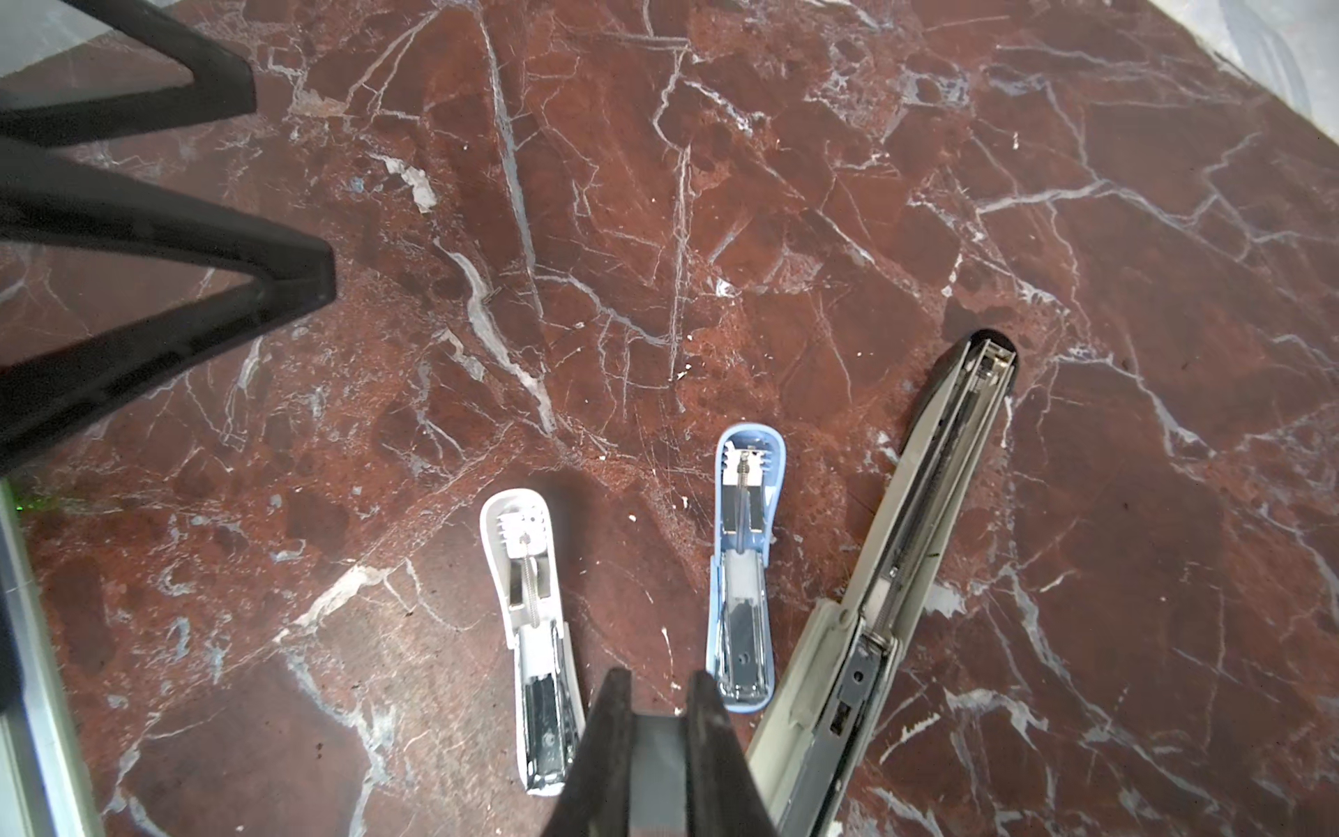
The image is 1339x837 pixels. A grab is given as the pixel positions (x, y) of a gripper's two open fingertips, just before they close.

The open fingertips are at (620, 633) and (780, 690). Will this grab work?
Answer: No

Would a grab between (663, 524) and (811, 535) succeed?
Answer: Yes

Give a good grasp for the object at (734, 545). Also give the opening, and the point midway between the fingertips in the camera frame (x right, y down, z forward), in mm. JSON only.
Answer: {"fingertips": [[686, 571], [786, 575]], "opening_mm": 44, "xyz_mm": [37, 63, 208]}

